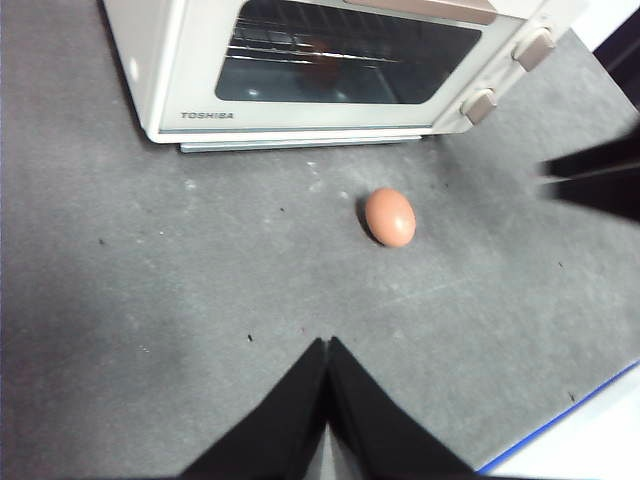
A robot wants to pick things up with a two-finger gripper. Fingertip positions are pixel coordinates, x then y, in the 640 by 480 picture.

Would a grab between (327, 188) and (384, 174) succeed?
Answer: No

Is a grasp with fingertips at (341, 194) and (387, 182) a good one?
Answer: No

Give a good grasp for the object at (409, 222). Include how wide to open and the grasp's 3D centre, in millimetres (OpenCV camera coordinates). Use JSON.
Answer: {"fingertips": [[356, 194], [413, 250]], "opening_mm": 76, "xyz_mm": [56, -17, 438]}

